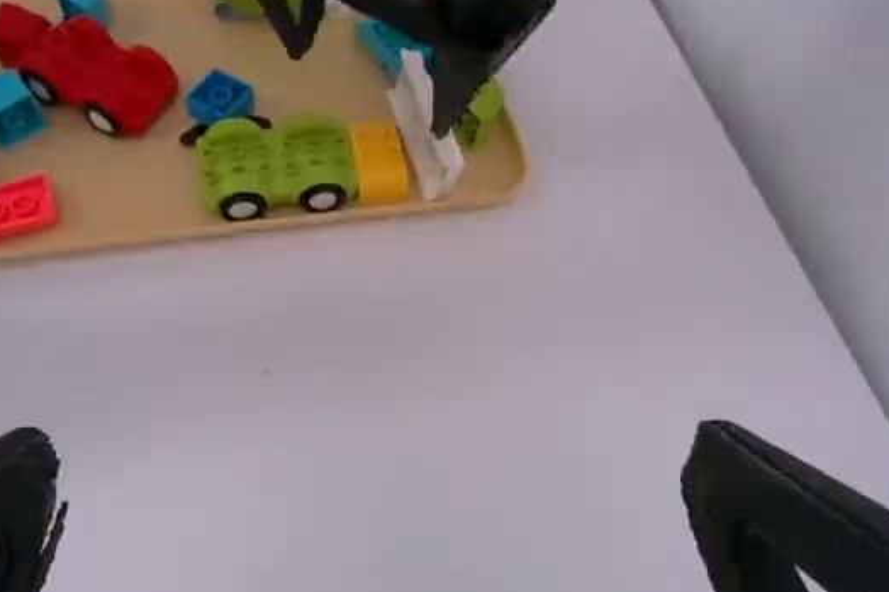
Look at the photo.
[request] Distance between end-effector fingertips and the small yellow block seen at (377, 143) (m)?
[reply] approximately 0.346 m
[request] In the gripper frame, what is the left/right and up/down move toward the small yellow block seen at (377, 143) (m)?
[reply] right 0.002 m; down 0.072 m
